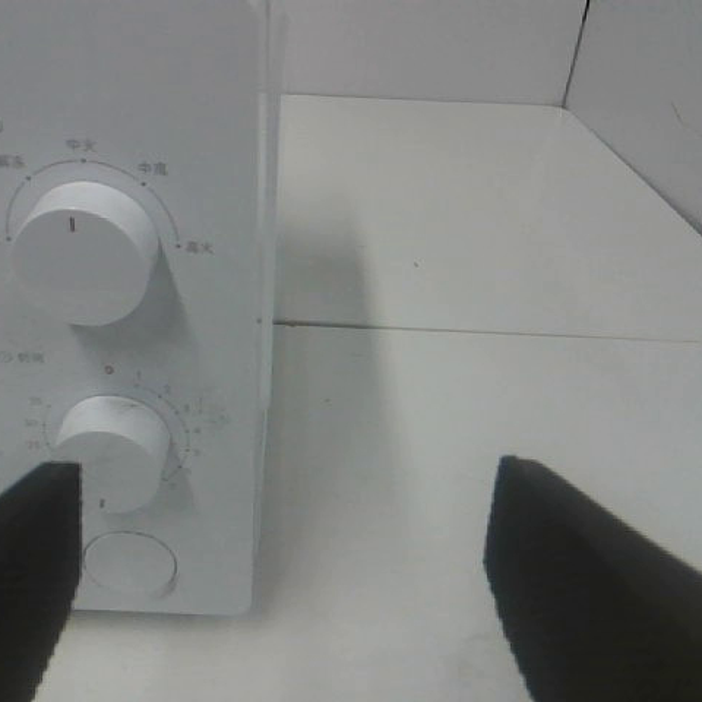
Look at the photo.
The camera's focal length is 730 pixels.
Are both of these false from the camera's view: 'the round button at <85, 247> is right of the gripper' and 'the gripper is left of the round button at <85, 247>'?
Yes
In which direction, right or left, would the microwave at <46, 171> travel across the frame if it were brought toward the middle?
Right
